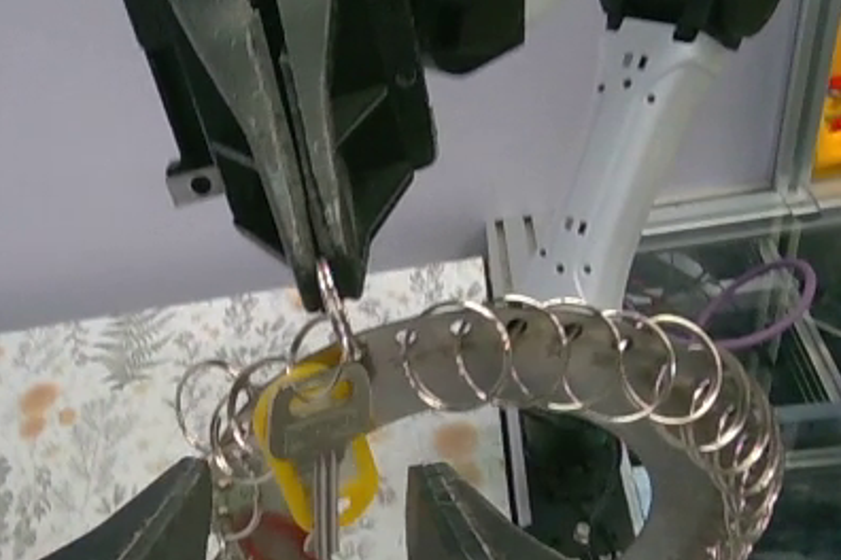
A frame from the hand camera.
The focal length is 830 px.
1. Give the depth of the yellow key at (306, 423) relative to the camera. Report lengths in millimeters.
approx. 175 mm
